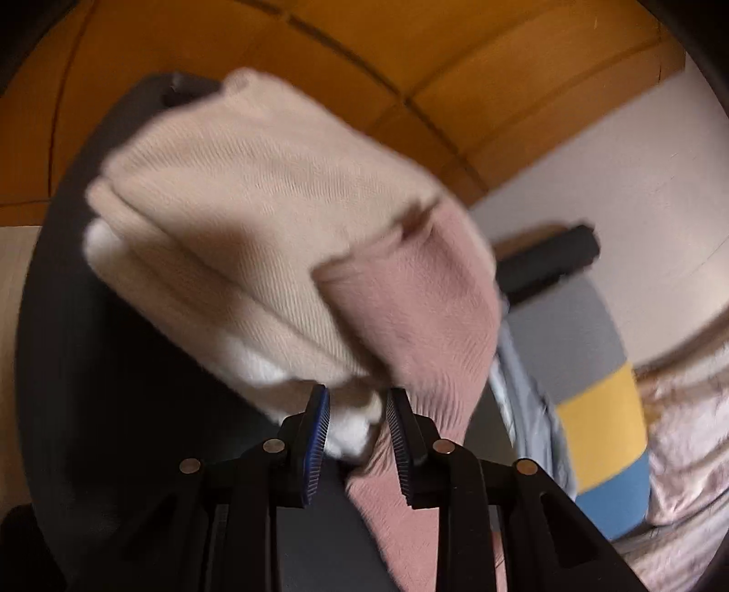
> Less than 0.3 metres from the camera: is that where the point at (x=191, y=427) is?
yep
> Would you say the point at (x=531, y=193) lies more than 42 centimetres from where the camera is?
yep
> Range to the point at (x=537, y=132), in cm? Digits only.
74.6
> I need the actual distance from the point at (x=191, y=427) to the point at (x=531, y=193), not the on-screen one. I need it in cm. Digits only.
137.4
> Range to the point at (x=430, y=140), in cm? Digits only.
72.5
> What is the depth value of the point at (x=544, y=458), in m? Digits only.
0.605
